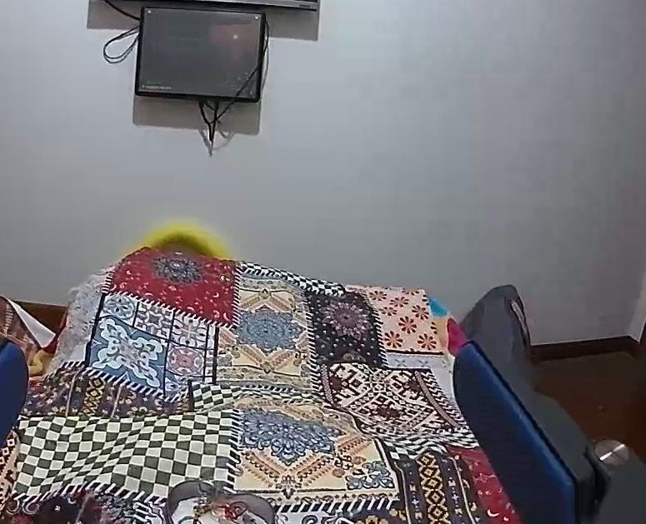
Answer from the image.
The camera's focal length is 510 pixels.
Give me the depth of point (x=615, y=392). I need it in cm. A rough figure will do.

Around 187 cm

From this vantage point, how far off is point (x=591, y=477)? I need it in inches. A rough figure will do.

Around 3 in

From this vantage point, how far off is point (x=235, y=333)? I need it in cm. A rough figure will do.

Around 91 cm

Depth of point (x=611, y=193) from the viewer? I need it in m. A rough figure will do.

Around 1.95 m

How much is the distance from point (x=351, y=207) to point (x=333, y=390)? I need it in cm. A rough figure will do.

Around 100 cm

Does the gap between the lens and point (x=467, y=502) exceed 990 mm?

Nope

